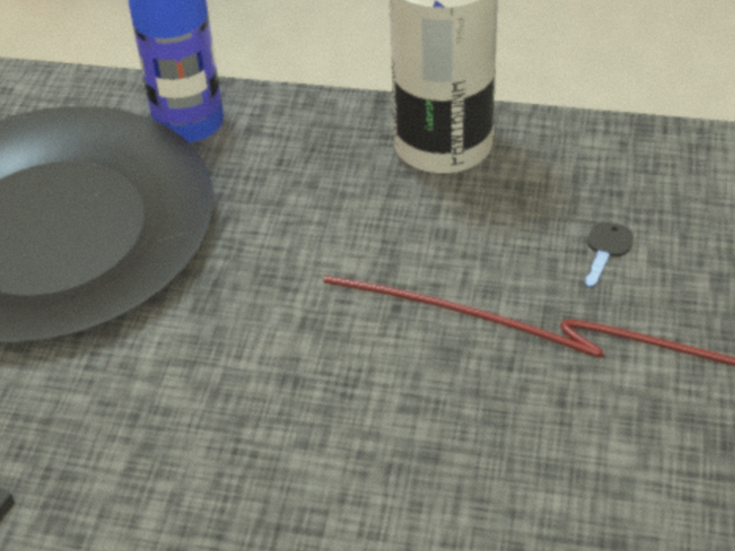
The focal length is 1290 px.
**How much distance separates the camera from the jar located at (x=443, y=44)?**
729 millimetres

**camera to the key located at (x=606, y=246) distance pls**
754 millimetres

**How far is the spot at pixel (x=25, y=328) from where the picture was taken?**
714 millimetres

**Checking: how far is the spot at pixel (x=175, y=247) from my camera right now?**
754 millimetres

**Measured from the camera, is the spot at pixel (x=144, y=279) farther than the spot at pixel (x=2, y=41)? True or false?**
false

